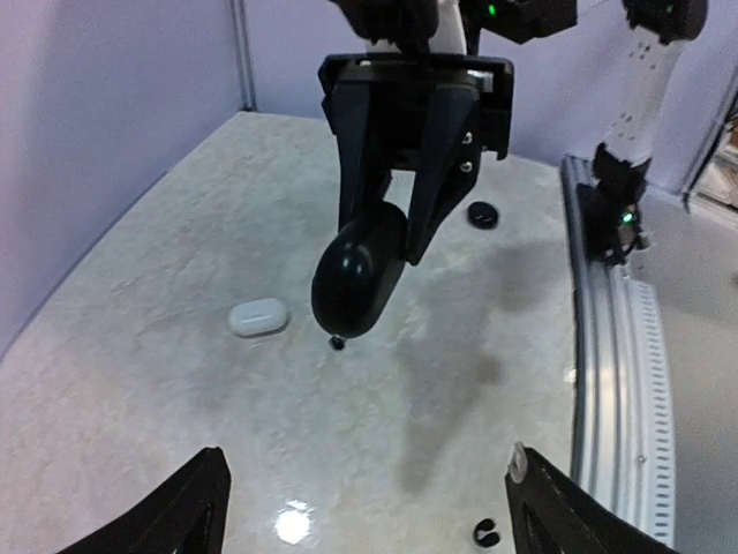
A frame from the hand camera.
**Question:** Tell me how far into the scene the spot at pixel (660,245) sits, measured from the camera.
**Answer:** roughly 55.3 centimetres

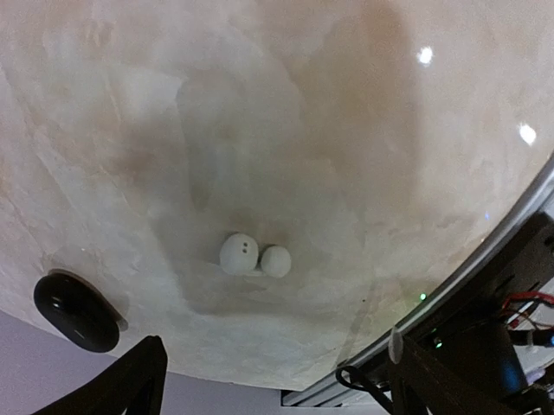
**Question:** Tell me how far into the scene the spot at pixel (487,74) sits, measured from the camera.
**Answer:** roughly 7.1 centimetres

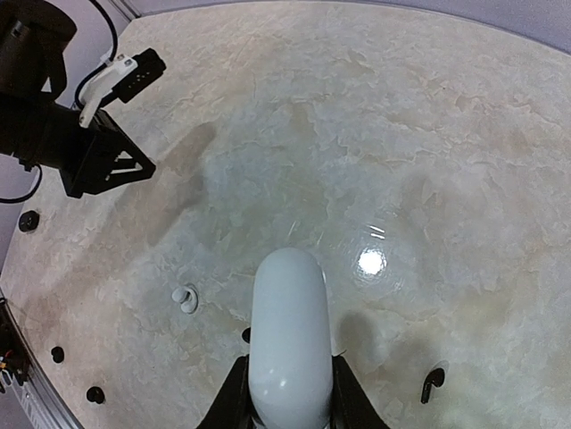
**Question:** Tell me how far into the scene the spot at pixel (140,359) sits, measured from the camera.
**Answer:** roughly 29.0 centimetres

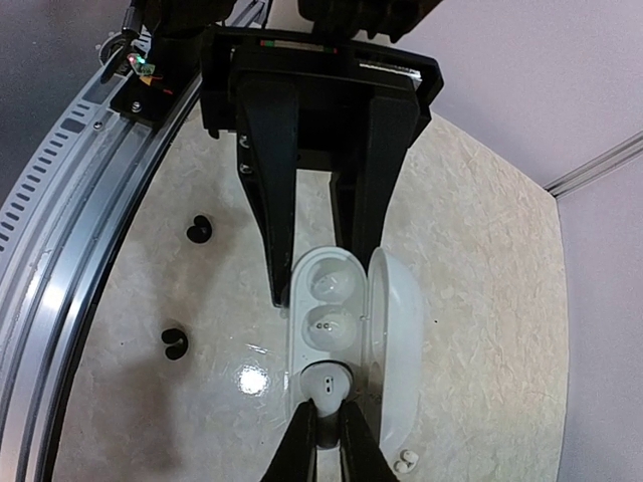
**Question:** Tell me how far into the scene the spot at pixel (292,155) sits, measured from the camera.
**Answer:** roughly 10.9 centimetres

